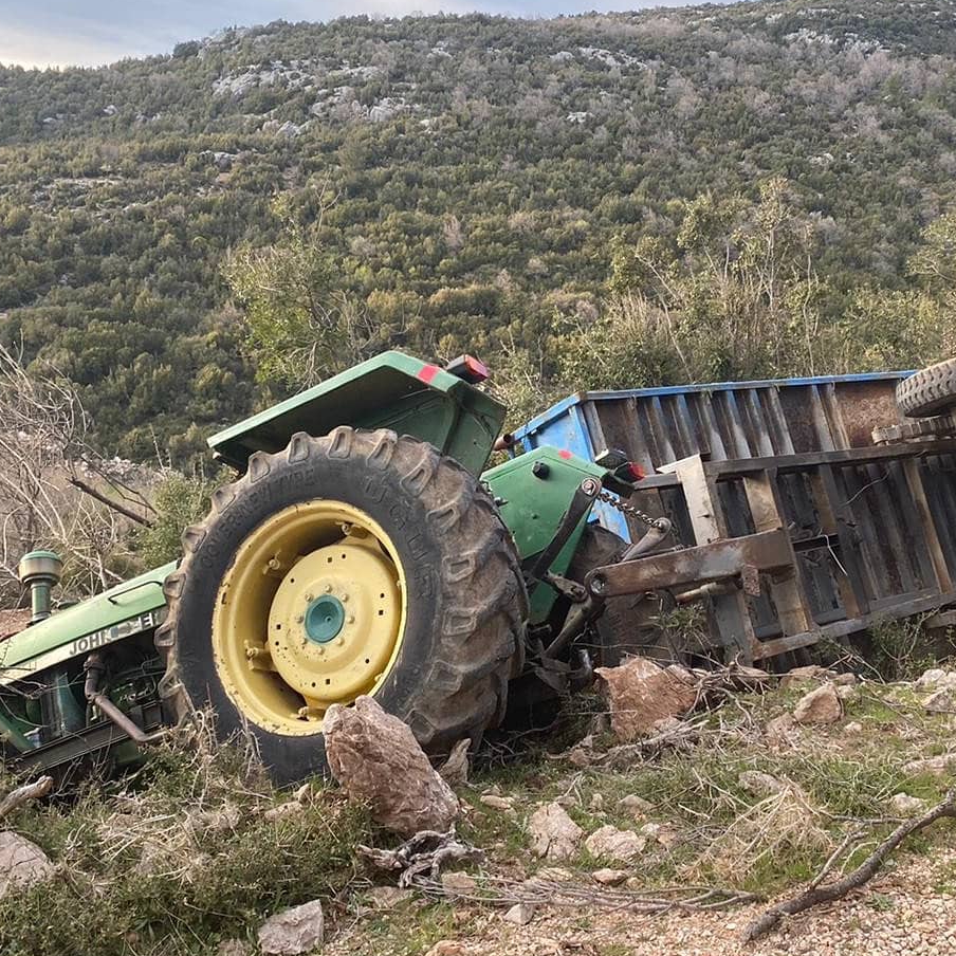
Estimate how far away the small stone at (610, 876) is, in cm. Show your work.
Opposite edges: (591, 874), (628, 878)
Physical size ~ 11.7 cm
Size in the image = sqrt((628 - 591)**2 + (878 - 874)**2) = 37 px
Focal length ~ 1060 px
Depth = focal length * physical size / size in the image = 1060 * 11.7 / 37 = 335.2 cm
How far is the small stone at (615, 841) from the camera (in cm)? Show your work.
Opposite edges: (586, 837), (642, 852)
Physical size ~ 19.1 cm
Size in the image = sqrt((642 - 586)**2 + (852 - 837)**2) = 58 px
Depth = focal length * physical size / size in the image = 1060 * 19.1 / 58 = 349.1 cm
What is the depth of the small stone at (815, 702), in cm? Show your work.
Opposite edges: (792, 713), (843, 712)
Physical size ~ 22.3 cm
Size in the image = sqrt((843 - 792)**2 + (713 - 712)**2) = 51 px
Depth = focal length * physical size / size in the image = 1060 * 22.3 / 51 = 463.5 cm
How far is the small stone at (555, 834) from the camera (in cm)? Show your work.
Opposite edges: (555, 801), (555, 860)
Physical size ~ 19.9 cm
Size in the image = 860 - 801 = 59 px
Depth = focal length * physical size / size in the image = 1060 * 19.9 / 59 = 357.5 cm
